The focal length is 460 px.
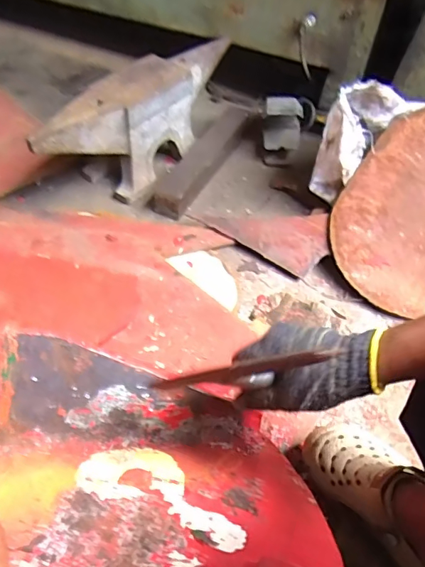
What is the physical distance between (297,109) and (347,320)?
650 millimetres

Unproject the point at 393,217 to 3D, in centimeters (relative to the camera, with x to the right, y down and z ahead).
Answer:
(37.8, -13.7, 99.6)

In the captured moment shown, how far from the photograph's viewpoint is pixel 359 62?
1190mm

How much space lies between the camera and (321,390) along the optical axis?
1.319ft

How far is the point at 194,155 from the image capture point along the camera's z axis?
1.21 meters

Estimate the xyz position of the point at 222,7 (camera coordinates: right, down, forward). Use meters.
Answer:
(0.024, -0.707, 1.242)

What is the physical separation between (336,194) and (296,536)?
843 mm

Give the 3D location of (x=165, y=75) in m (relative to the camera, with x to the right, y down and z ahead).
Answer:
(-0.112, -0.482, 1.104)

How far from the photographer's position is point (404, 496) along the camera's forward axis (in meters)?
0.54

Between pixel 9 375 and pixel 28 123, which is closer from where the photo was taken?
pixel 9 375

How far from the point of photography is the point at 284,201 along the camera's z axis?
115.9 cm

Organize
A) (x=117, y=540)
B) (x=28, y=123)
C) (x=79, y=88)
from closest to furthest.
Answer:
(x=117, y=540)
(x=28, y=123)
(x=79, y=88)

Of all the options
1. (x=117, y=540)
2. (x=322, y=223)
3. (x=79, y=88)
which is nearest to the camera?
(x=117, y=540)

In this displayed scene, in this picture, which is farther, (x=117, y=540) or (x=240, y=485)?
(x=240, y=485)

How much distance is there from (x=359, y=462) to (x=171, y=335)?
382 millimetres

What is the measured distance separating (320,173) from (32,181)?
0.71m

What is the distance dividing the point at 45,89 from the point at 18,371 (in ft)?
4.42

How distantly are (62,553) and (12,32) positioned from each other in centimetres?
188.5

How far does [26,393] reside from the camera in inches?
17.26

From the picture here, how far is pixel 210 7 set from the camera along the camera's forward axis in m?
1.25

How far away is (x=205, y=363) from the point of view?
2.635 feet

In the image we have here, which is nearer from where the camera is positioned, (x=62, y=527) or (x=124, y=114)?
(x=62, y=527)

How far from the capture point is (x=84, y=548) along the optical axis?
1.102ft
